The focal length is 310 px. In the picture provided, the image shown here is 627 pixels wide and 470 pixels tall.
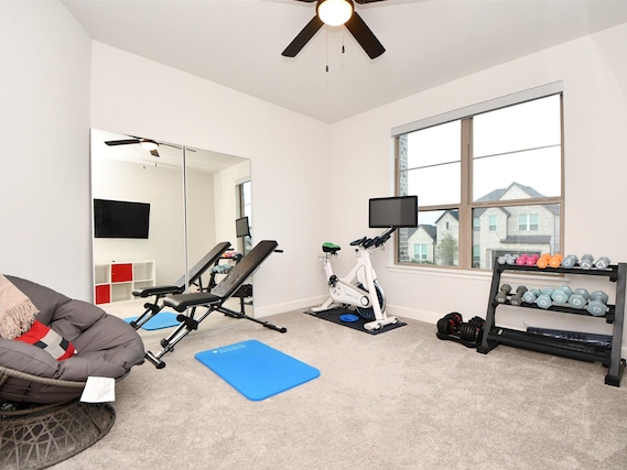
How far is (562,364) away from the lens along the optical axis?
2.48 m

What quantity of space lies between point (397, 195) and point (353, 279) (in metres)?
1.25

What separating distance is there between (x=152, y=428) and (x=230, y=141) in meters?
3.05

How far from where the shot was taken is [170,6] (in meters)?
2.40

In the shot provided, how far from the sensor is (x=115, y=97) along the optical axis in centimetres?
296

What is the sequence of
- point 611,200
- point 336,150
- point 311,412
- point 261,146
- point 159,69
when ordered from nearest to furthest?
point 311,412 → point 611,200 → point 159,69 → point 261,146 → point 336,150

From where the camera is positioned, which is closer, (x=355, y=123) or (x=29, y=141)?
(x=29, y=141)

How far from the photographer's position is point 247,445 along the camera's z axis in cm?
157

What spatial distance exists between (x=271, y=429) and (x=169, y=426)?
1.87 ft

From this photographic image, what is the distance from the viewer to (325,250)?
3992 millimetres

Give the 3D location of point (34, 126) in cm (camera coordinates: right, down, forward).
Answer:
(-187, -73, 212)

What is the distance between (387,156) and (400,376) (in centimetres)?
283

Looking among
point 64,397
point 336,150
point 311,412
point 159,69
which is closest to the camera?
point 64,397

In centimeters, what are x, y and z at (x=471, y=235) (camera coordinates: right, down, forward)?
(178, 0, 350)

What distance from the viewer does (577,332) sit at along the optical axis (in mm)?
2697

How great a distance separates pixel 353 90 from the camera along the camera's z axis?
3.79 metres

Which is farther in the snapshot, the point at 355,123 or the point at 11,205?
the point at 355,123

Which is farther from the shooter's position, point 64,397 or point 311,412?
point 311,412

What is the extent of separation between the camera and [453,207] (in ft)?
11.9

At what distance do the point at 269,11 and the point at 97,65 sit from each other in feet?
5.50

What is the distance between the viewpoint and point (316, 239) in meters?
4.75

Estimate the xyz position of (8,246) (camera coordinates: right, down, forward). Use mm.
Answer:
(-1833, 66, 1901)

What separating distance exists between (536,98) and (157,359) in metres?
4.11
